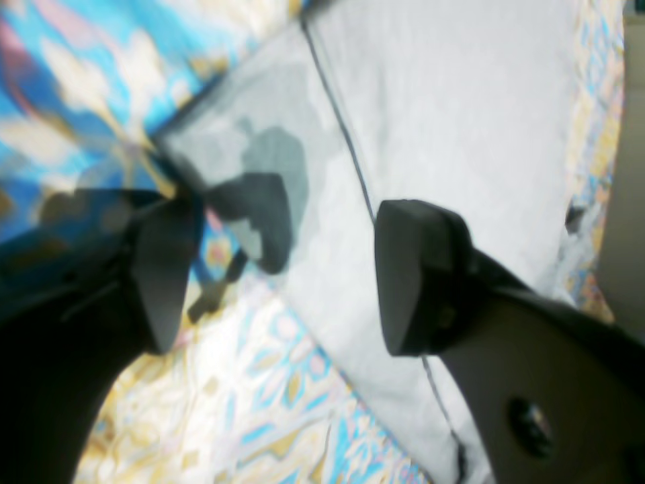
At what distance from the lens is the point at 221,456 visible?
0.507 feet

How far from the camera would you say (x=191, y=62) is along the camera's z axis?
4.45 inches

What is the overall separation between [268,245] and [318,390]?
0.303 feet

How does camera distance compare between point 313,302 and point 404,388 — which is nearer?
point 313,302

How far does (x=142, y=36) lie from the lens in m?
0.101

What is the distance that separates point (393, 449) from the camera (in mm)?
276

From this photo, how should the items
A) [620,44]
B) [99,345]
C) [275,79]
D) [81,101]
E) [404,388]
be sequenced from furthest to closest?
[620,44]
[404,388]
[275,79]
[81,101]
[99,345]

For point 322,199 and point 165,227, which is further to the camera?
point 322,199

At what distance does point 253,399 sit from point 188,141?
11.4 centimetres

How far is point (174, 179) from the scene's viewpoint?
4.58 inches

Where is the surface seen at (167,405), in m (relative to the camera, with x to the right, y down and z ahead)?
(-0.058, 0.061, 0.131)

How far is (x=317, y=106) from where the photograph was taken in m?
0.155

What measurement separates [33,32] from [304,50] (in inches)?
3.53

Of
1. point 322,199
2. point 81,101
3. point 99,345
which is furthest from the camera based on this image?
point 322,199

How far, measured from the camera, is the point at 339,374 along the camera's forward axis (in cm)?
20.7

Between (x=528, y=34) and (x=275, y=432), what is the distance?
1.081 ft

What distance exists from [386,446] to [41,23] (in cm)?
29.5

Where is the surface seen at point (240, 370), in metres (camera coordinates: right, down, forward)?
(-0.035, 0.055, 0.153)

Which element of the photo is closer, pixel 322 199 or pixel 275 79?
pixel 275 79

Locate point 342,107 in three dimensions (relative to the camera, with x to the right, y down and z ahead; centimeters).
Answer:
(0.9, -6.0, 16.5)

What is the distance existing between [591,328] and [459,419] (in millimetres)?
334

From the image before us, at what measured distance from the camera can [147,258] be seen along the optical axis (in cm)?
7.9

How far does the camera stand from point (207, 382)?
142 millimetres
